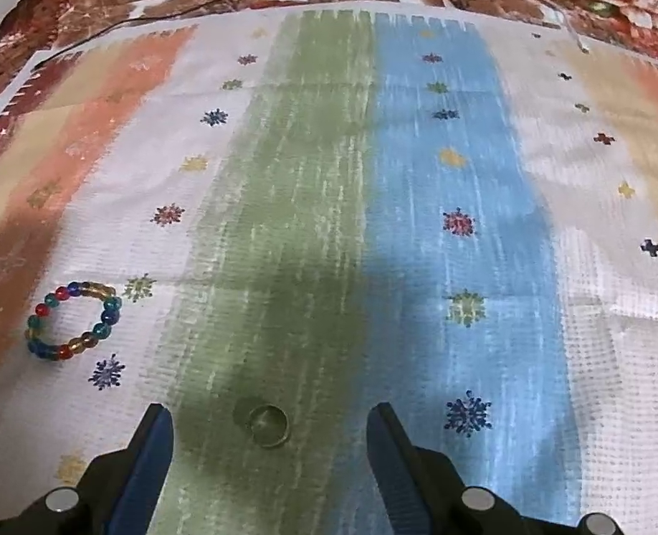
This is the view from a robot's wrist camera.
Query: Pixel column 335, row 152 — depth?
a: 0.157 meters
b: 0.314 meters
Result: b
Query: How far does the camera sit from pixel column 643, row 378?
a: 0.287 meters
b: 0.192 meters
Result: b
Query: Find the depth of pixel column 358, row 229.
a: 0.267 meters
b: 0.431 meters
Result: a
Query: Give me the range from the camera to pixel column 482, row 315.
a: 0.125 meters
b: 0.070 meters
c: 0.224 meters
d: 0.039 meters
Result: c
Query: Which is the closer of the two, pixel column 546, row 417 or pixel column 294, row 32?
a: pixel column 546, row 417
b: pixel column 294, row 32
Result: a
Query: Range to pixel column 234, row 44?
a: 0.447 meters
b: 0.254 meters
c: 0.144 meters
Result: a
